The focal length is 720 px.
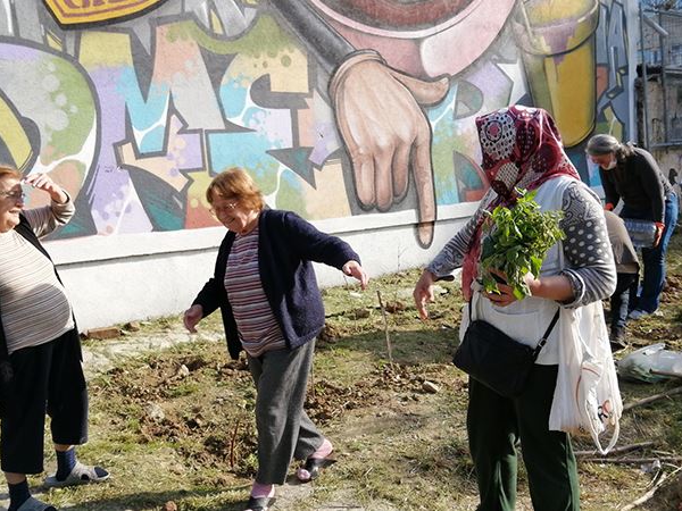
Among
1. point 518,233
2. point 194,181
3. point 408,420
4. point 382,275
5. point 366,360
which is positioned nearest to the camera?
point 518,233

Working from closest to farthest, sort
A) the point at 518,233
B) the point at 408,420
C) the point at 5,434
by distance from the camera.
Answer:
the point at 518,233
the point at 5,434
the point at 408,420

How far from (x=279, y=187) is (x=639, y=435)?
16.5 ft

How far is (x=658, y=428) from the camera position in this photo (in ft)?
15.4

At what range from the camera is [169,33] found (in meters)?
7.50

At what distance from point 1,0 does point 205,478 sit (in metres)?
4.80

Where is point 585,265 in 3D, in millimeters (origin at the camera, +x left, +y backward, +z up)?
(-877, -2583, -35)

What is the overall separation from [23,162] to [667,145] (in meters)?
11.9

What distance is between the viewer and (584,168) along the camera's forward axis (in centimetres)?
1266

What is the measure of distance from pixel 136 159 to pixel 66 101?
877mm

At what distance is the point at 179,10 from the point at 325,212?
113 inches

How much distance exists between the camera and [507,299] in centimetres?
254

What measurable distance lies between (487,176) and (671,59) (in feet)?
46.4

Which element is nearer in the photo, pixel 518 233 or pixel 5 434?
pixel 518 233

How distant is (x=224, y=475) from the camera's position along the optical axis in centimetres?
420

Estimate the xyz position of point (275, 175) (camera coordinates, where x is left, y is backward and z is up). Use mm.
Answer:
(761, -8396, 934)

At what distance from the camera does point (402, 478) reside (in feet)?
13.4

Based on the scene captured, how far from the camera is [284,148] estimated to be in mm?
8443

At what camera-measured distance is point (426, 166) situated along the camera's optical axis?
32.7ft

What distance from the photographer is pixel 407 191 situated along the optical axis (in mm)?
9737

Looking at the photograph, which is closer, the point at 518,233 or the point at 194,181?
the point at 518,233

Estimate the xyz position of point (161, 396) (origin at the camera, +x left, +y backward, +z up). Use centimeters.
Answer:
(135, -545, -107)

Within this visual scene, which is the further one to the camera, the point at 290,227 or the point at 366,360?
the point at 366,360
